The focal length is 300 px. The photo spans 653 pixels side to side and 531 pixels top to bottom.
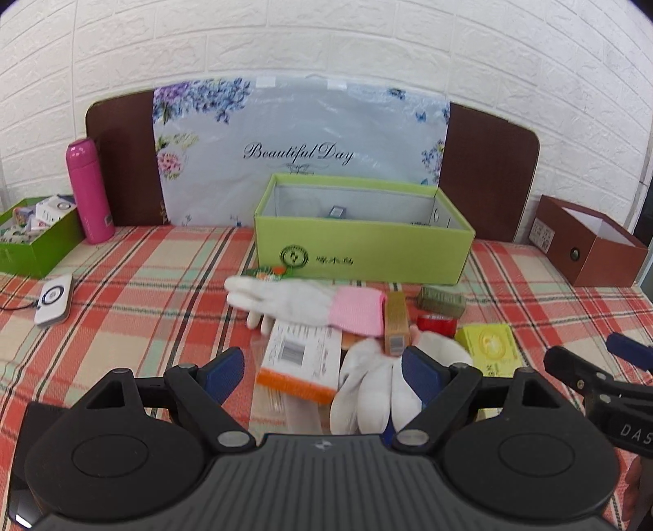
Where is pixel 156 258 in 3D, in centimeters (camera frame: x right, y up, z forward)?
(-25.5, 2.7, 41.7)

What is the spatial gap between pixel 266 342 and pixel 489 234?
48.6cm

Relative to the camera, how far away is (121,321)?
0.31m

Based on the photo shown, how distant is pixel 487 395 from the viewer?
86mm

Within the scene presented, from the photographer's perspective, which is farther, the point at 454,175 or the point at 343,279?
the point at 454,175

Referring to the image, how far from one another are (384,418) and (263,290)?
0.553 feet

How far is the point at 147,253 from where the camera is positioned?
0.43m

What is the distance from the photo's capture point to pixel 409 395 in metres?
0.20

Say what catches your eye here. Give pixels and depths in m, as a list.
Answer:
- pink cuff (358, 311): 0.303 m
- open lime-green cardboard box (359, 245): 0.367 m
- plaid-covered table (143, 286): 0.362 m

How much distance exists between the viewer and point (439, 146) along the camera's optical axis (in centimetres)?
44.8

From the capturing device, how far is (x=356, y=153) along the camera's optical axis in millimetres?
455

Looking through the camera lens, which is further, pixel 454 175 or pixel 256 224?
pixel 454 175

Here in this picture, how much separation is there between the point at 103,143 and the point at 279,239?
0.41 meters

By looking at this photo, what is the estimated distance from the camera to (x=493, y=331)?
278 millimetres

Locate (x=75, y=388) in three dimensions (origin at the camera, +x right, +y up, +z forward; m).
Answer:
(-0.261, -0.118, 0.225)

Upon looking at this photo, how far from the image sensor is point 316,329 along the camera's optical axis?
0.943ft

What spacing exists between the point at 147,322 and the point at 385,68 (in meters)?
0.50
